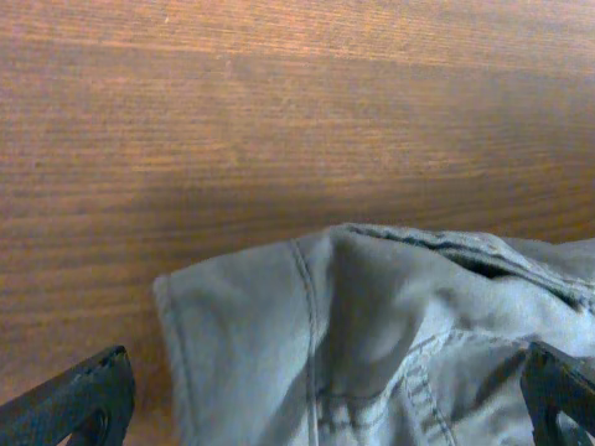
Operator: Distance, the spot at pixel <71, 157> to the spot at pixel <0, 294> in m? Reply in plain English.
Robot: About 0.050 m apart.
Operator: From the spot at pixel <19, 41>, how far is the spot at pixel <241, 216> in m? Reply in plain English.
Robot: Roughly 0.104 m.
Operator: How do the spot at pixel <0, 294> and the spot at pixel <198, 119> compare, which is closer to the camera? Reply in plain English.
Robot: the spot at pixel <0, 294>
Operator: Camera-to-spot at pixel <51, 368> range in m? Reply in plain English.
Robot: 0.129 m or so.
